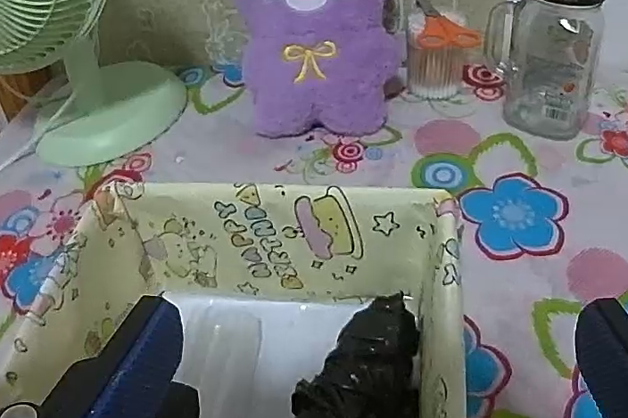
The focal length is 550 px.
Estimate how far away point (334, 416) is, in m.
0.235
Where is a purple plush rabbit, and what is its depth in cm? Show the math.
Position in the image: (314, 16)
Edge pixels: (246, 28), (385, 5)
Size in the image = sqrt((385 - 246)^2 + (28 - 5)^2) = 141 px
Real size ≈ 12.4 cm
Depth = focal length * real size / size in the image = 550 * 12.4 / 141 = 48.4 cm
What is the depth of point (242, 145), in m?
0.483
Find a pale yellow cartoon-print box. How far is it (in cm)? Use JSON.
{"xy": [113, 248], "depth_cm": 28.4}
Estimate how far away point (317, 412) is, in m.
0.240
